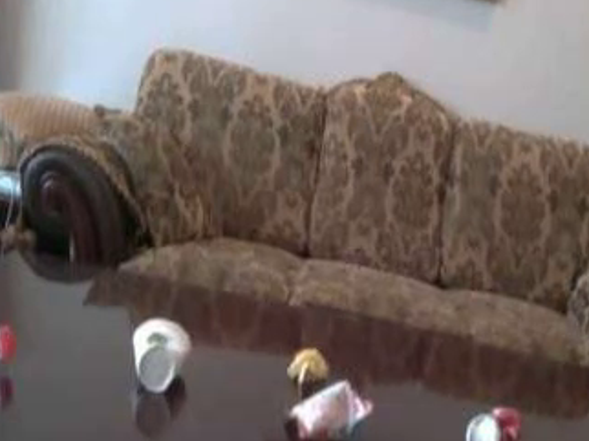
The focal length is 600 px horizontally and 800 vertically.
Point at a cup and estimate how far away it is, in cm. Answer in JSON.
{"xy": [160, 341], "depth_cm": 91.8}
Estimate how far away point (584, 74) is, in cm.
269.8
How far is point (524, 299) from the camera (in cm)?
242.7
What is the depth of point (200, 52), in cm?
268.5
